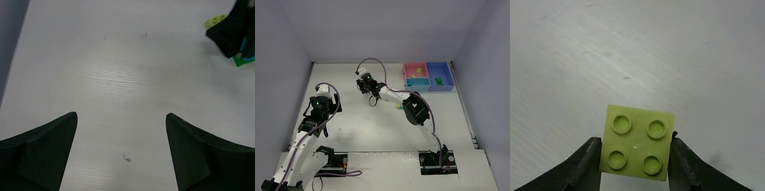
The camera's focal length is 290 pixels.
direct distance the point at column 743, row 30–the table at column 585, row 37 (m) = 0.11
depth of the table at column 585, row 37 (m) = 0.21
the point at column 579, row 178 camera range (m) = 0.09
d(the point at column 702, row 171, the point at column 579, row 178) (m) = 0.04
